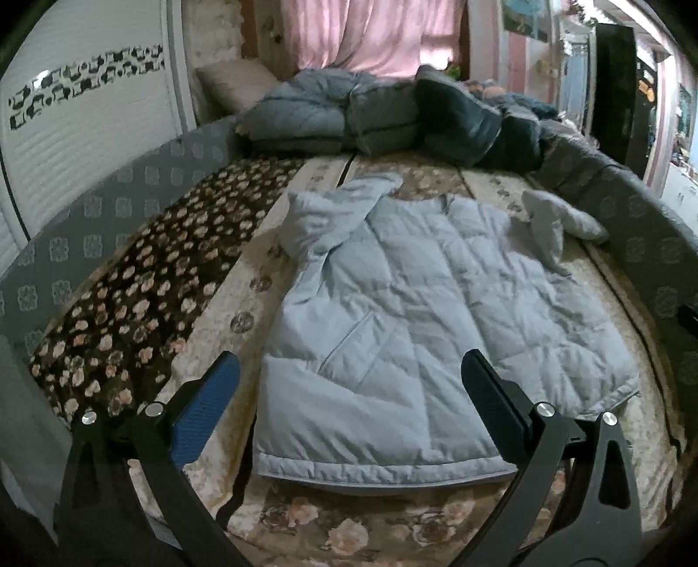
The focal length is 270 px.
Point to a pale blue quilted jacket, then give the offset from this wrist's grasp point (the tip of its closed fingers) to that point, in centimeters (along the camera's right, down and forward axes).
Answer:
(415,332), offset (8.9, 3.6, 21.8)

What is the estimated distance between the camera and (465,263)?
45.0 centimetres

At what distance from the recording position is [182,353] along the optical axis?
386mm

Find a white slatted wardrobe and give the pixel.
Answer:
[87, 144]

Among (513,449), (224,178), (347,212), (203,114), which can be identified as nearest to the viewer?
(513,449)

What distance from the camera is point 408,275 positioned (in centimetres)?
43.7

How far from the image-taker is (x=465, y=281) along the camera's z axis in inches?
16.28

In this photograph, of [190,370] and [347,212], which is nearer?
[190,370]

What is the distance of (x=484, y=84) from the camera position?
1136 mm

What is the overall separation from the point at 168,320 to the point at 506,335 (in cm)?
59.1

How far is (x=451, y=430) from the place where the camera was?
0.770ft

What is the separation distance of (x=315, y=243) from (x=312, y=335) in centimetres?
18.9

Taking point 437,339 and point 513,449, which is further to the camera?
point 437,339

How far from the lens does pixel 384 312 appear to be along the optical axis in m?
0.39

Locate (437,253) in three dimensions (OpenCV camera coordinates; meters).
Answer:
(0.163, -0.047, 0.477)

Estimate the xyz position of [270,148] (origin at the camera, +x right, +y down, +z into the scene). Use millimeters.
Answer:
(-372, -624, 1138)

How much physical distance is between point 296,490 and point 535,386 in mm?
313

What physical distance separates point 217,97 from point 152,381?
1.69 m

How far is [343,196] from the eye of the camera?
0.59m

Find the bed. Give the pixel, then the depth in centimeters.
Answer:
(144, 297), 49.9 centimeters
